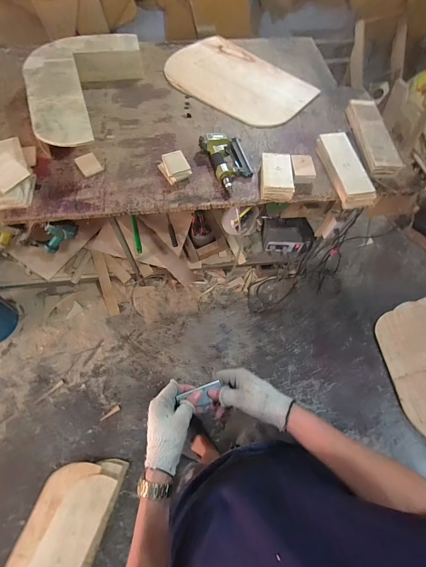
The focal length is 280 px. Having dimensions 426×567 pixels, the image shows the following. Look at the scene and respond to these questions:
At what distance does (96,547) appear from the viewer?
1082 mm

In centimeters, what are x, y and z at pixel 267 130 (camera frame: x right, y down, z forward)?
(21.8, -61.3, 111.7)

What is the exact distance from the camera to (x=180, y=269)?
1.340 meters

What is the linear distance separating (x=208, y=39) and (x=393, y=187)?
1138 millimetres

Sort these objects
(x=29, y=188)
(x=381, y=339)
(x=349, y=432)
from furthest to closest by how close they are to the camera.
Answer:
(x=381, y=339), (x=349, y=432), (x=29, y=188)

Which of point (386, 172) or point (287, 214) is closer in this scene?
point (386, 172)

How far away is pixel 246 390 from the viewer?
48.4 cm

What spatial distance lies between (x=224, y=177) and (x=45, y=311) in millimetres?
1173

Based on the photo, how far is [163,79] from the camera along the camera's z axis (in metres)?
1.192

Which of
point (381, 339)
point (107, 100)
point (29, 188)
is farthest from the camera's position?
point (381, 339)

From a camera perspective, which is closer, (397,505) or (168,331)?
(397,505)

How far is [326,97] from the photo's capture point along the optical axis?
121.7 centimetres

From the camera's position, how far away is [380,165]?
97.8cm

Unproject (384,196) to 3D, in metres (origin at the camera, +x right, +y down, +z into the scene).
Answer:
(0.605, -0.310, 1.000)

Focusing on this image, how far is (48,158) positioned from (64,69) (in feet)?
1.189

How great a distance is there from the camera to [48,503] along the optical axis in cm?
112.1

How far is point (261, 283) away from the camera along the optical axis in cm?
162.3

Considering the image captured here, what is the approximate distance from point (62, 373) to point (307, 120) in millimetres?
1594

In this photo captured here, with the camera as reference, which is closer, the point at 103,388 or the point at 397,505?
the point at 397,505

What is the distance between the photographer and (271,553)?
27.3 centimetres

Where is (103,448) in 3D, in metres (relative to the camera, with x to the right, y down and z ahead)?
(-0.484, 0.730, 1.225)

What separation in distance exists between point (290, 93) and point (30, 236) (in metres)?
1.214

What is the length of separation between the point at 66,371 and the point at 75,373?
4.9 centimetres
